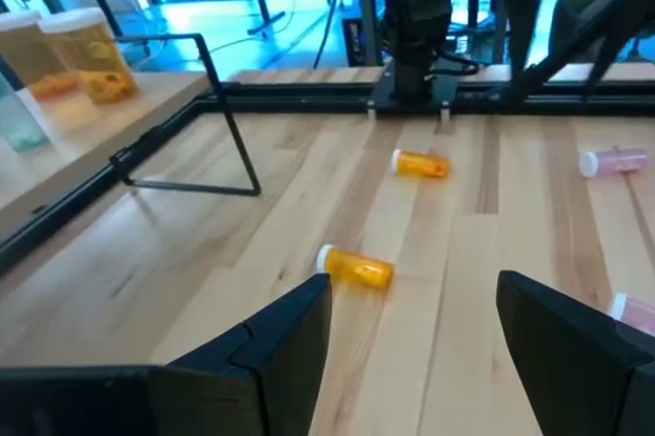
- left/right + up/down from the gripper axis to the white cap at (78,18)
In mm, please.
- 244 mm left, 101 mm up
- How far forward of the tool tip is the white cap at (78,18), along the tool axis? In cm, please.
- 24 cm
